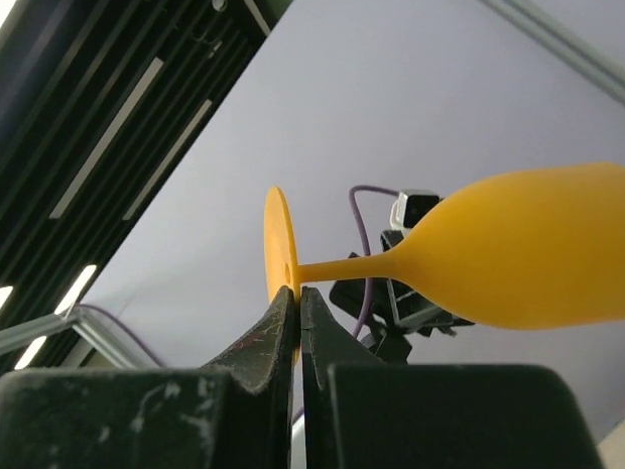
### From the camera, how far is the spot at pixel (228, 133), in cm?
Estimated at 80.0 cm.

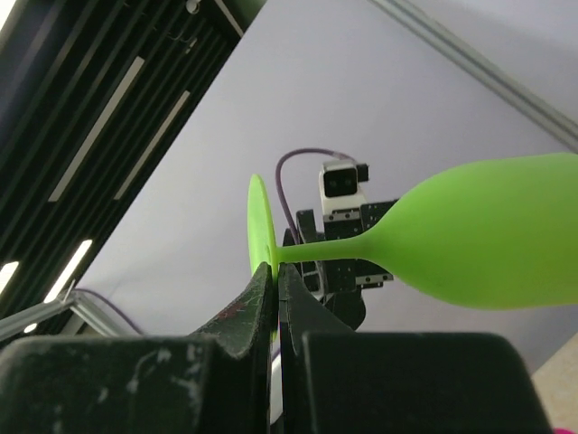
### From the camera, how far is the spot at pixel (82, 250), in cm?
Estimated at 334.2 cm.

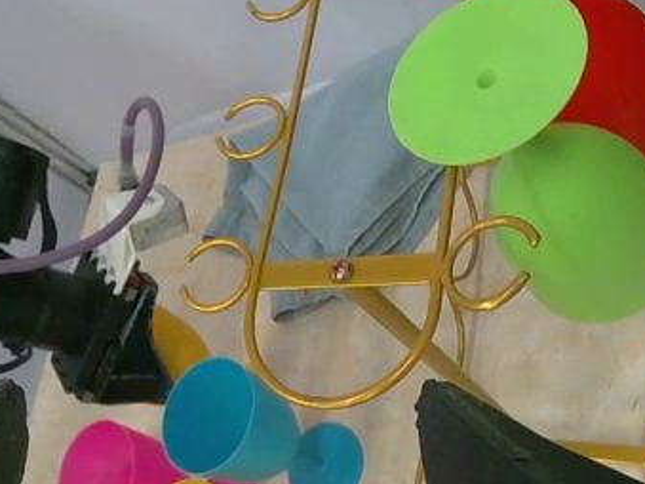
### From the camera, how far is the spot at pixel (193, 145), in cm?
Estimated at 93.4 cm.

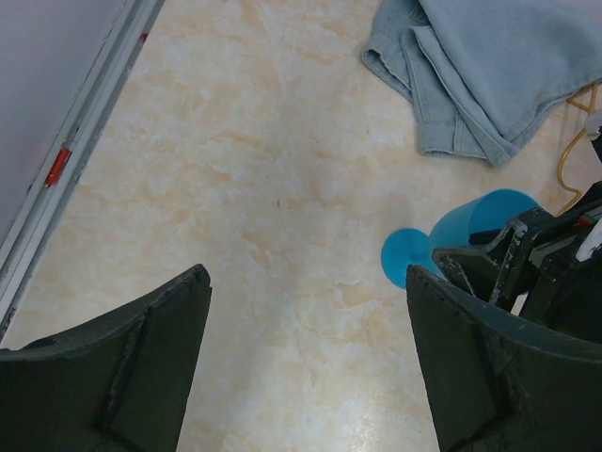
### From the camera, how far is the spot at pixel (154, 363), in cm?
Estimated at 9.7 cm.

